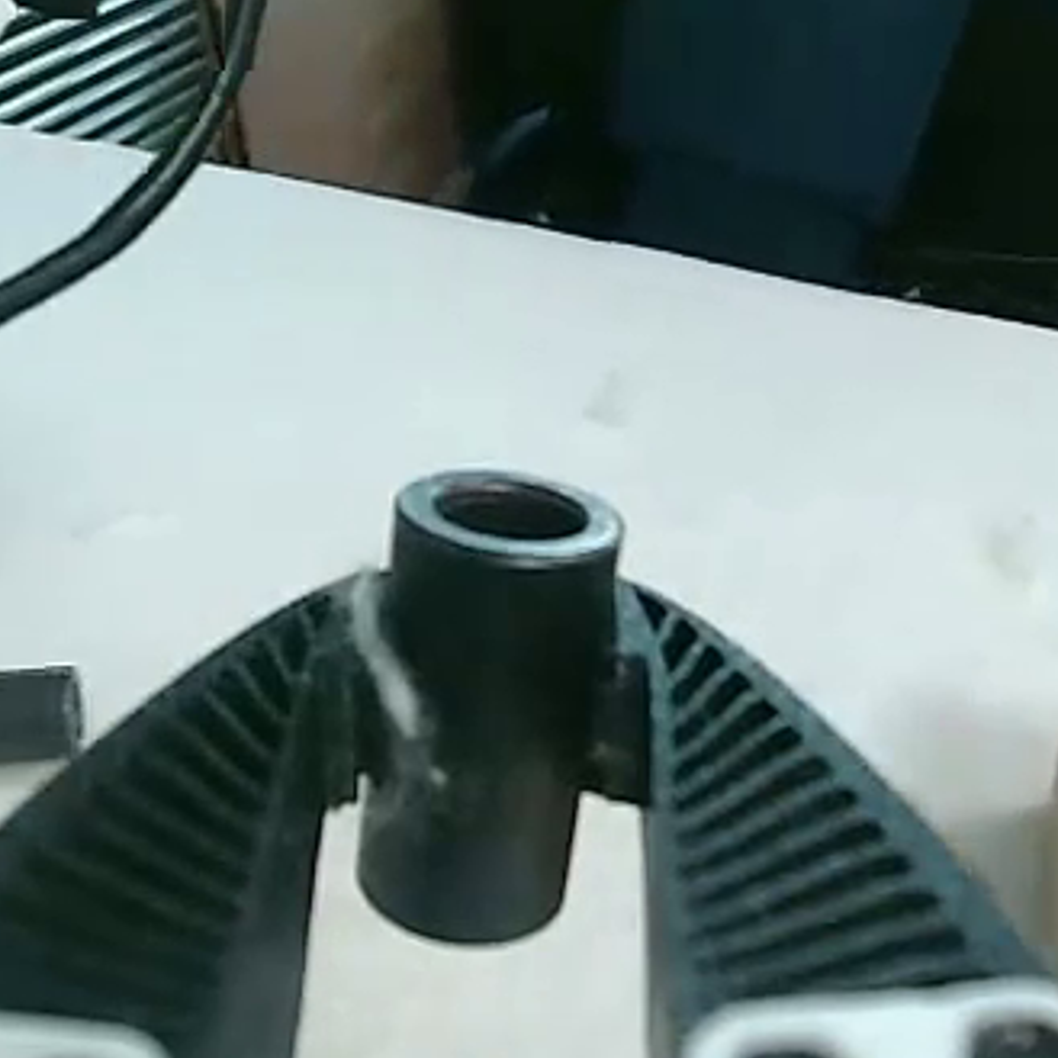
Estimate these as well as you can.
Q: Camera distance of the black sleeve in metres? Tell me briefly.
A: Its depth is about 0.12 metres.
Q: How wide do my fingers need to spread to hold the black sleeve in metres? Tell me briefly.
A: The black sleeve: about 0.02 metres.
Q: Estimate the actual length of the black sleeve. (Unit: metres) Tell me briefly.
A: It's 0.04 metres long.
